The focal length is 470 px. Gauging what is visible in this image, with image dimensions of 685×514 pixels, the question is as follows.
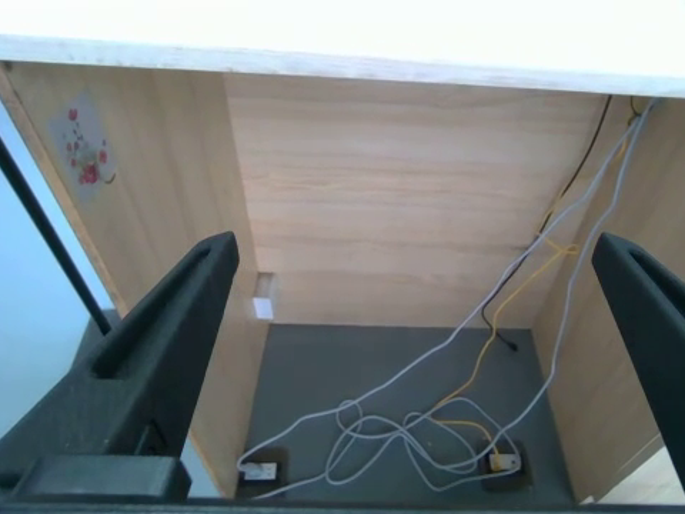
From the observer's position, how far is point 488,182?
965 mm

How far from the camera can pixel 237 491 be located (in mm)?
1065

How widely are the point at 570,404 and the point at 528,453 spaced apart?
15.4cm

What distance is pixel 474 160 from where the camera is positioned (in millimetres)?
933

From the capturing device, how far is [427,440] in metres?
1.116

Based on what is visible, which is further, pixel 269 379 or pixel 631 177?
pixel 269 379

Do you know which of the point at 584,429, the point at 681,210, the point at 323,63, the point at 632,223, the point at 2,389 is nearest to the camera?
the point at 323,63

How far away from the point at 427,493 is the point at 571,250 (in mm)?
651

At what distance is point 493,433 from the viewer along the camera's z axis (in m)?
1.122

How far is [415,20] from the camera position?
0.313 m

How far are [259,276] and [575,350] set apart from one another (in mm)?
762

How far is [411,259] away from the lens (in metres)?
1.138

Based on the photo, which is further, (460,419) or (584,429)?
(460,419)

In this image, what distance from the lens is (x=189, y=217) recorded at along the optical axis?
68.2cm

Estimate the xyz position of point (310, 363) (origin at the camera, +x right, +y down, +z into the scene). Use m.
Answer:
(-0.080, 0.281, 1.259)

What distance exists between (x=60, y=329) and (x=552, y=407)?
4.065ft

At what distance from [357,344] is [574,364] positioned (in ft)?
1.797

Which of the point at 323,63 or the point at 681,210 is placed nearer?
the point at 323,63

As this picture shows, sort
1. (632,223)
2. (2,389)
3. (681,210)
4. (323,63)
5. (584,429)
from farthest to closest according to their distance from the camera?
(2,389)
(584,429)
(632,223)
(681,210)
(323,63)

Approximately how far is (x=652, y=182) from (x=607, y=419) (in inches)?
18.76

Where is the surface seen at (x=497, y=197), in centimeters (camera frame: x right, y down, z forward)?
(33.3, -12.6, 99.5)

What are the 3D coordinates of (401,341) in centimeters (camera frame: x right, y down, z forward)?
(16.5, 23.4, 129.2)

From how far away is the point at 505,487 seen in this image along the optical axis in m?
1.046
